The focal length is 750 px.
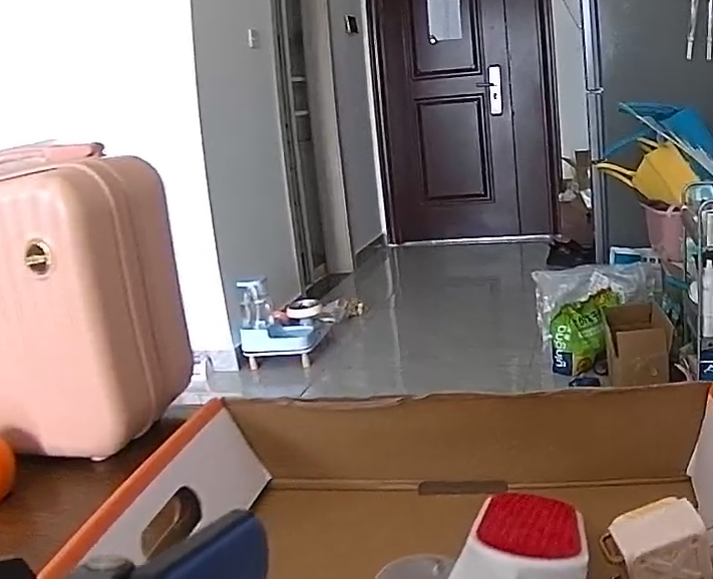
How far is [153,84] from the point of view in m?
2.79

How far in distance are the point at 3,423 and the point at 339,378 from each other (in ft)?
7.49

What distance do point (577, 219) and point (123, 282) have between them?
374.9cm

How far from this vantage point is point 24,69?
9.663 ft

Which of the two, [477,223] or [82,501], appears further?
[477,223]

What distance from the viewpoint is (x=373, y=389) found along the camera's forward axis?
2.71m

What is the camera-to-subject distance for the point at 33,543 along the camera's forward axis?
1.550ft

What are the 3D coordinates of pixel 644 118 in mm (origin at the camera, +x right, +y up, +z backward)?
(1004, 628, -2482)

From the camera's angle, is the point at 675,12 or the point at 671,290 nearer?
the point at 671,290

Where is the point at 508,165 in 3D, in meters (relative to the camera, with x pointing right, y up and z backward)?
(0.952, 0.796, -4.654)

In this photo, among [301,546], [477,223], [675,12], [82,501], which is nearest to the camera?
[301,546]

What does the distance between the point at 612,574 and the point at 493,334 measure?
2801 millimetres

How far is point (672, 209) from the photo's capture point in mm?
2364

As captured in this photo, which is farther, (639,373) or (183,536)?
(639,373)

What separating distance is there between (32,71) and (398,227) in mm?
2728

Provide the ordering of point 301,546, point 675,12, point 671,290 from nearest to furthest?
point 301,546 < point 671,290 < point 675,12

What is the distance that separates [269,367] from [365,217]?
183.8cm

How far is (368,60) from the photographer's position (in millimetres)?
4729

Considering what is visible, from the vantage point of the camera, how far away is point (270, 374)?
3005 millimetres

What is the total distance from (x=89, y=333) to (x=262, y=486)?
176 millimetres

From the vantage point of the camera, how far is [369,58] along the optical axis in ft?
15.51

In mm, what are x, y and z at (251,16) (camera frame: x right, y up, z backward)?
(-517, 1233, -3230)

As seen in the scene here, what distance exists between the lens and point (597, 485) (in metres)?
0.44
